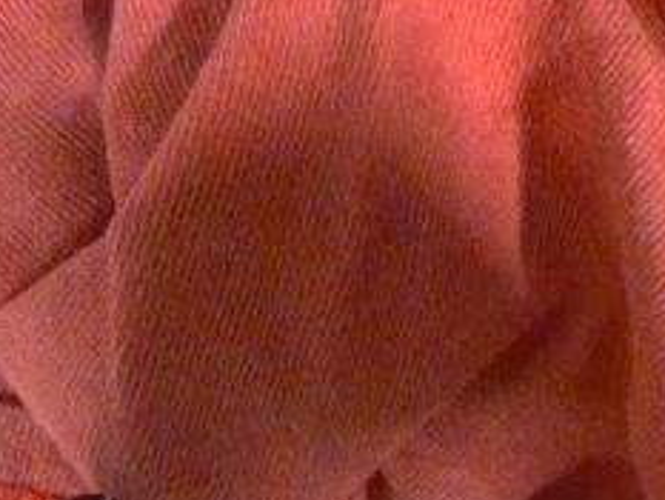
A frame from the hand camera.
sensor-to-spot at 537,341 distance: 0.10 metres.
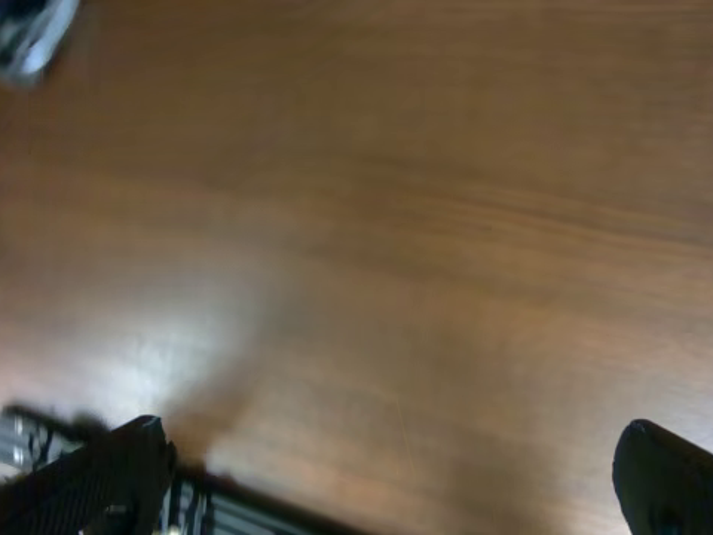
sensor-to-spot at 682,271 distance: 0.35 metres.
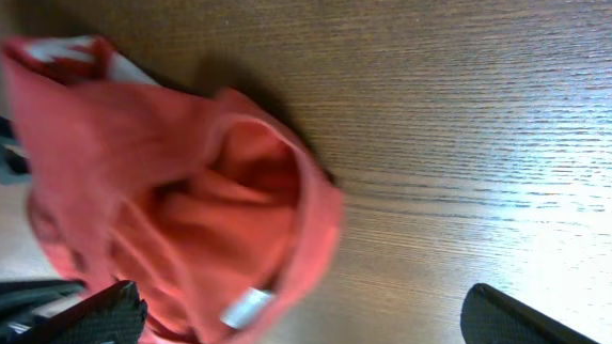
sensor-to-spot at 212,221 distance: 0.18 metres.
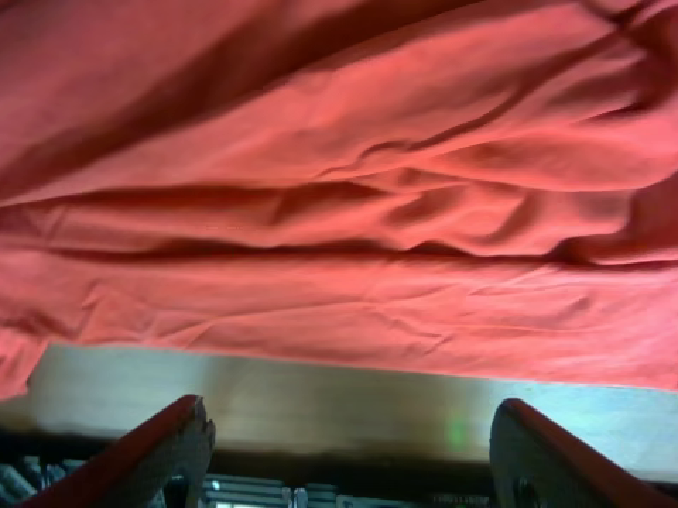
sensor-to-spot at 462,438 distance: 0.35 metres.
